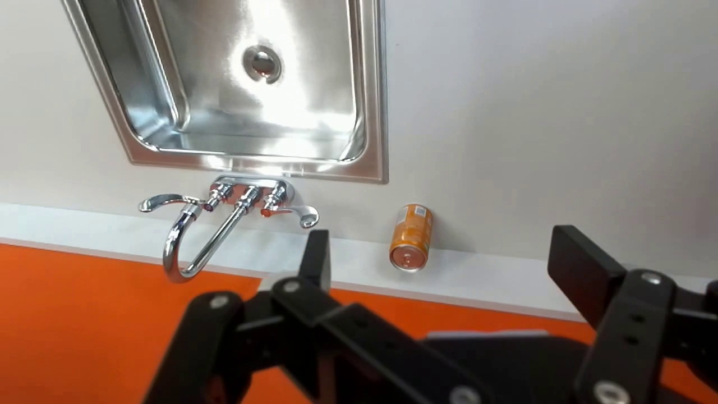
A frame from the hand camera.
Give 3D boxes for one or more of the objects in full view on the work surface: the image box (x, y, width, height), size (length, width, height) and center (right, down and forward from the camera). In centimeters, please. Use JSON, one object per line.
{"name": "orange soda can", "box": [389, 204, 44, 68], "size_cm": [5.5, 5.2, 10.1], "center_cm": [8.6, 5.2, 64.6]}

